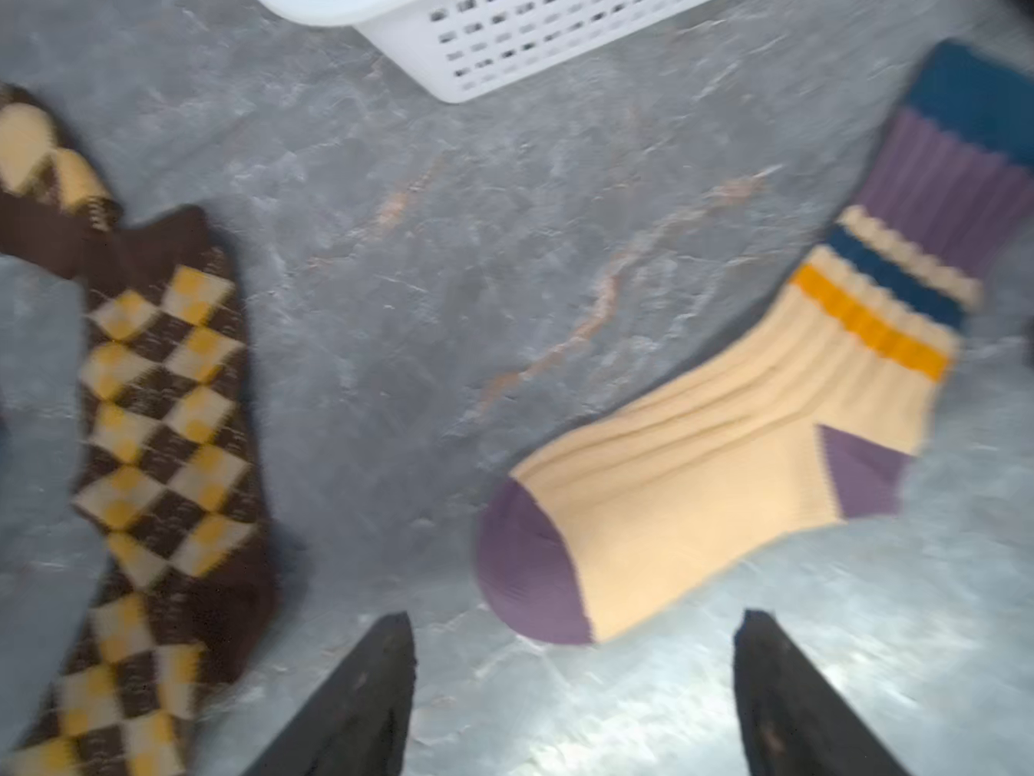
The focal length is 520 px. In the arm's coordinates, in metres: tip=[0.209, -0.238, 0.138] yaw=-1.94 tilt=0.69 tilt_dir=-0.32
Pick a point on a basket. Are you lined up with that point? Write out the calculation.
Basket: at (449, 14)
Where the gripper would land, going straight down: (572, 548)
Offset right in the picture ≈ -0.041 m
Offset up in the picture ≈ 0.179 m
Picture right, in the arm's axes = (cos(yaw), sin(yaw)) = (cos(-1.94), sin(-1.94)) = (-0.361, -0.933)
Picture up, in the arm's axes = (-sin(yaw), cos(yaw)) = (0.933, -0.361)
Move = offset right × picture right + offset up × picture up = -0.041 × (-0.361, -0.933) + 0.179 × (0.933, -0.361) = (0.182, -0.026) m
New position = tip + move = (0.209, -0.238) + (0.182, -0.026) = (0.391, -0.264) m
Length of the move = √(0.182² + (-0.026)²) = 0.184 m
Lined up (within 0.02 m)? 0.184 ≥ 0.02, so no
